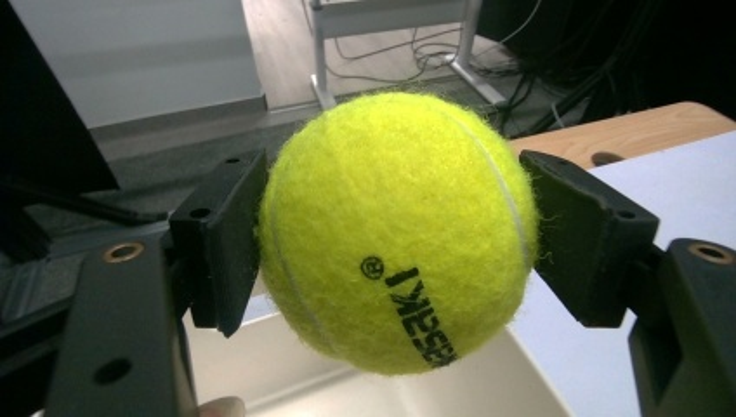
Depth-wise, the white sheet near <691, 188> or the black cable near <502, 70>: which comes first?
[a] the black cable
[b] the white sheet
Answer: [b]
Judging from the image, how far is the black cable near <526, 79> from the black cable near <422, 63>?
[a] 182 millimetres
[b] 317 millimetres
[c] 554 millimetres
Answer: [c]
